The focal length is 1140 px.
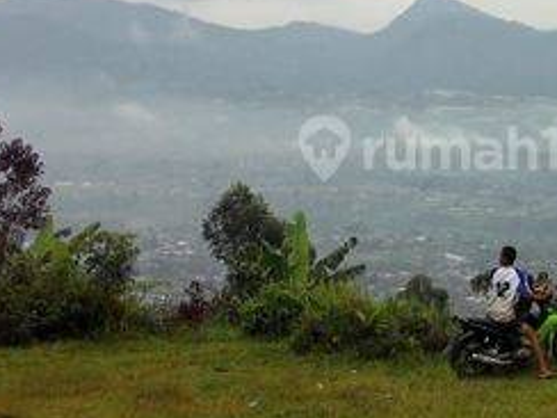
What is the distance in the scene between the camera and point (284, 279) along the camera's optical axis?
13426 millimetres

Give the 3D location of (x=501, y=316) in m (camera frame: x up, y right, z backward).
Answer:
(-1.00, 2.05, -10.43)

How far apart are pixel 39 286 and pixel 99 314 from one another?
69 centimetres

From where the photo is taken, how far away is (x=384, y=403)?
9501mm

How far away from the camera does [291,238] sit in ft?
44.8

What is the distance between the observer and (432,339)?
11.3m

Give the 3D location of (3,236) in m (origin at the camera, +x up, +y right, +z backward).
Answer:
(-0.33, -3.46, -15.45)

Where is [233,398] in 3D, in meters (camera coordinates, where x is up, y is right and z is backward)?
(-1.60, -0.35, -9.95)

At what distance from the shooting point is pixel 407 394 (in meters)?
9.81

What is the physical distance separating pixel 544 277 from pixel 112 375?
4117 millimetres

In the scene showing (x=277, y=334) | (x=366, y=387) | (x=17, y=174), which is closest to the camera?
(x=366, y=387)

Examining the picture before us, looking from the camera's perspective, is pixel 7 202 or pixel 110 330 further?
pixel 7 202

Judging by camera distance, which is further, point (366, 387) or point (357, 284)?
point (357, 284)

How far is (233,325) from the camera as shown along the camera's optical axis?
13.1 metres

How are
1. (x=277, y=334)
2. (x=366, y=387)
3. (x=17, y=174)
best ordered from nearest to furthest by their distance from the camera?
(x=366, y=387), (x=277, y=334), (x=17, y=174)

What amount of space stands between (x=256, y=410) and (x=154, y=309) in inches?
153

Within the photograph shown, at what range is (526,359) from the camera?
1053 cm

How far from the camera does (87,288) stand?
1286cm

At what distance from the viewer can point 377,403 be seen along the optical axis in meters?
9.50

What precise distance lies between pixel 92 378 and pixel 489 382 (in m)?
3.63

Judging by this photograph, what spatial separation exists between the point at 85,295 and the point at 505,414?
551 centimetres

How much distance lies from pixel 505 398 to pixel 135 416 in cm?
299

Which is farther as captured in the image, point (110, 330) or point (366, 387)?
point (110, 330)
